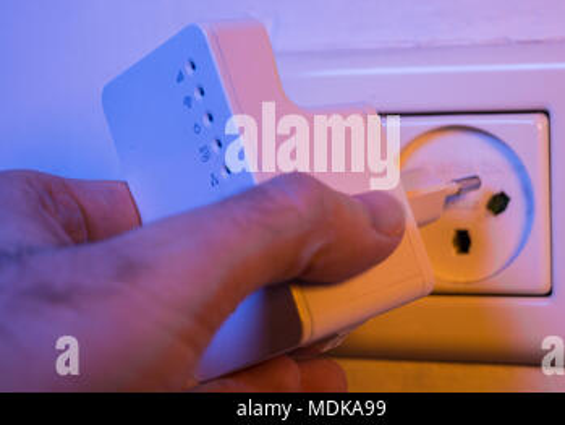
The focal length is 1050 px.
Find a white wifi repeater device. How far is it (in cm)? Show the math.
Location: (199, 174)
Edge pixels: (154, 51), (339, 333)
Apparent span = sqrt((339 - 154)^2 + (333 - 51)^2) = 337 px
True span ≈ 7.5 cm
Depth = focal length * true span / apparent span = 1050 * 7.5 / 337 = 23.4 cm
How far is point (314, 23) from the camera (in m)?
0.279
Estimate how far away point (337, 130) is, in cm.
24.0
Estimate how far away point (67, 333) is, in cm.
21.0
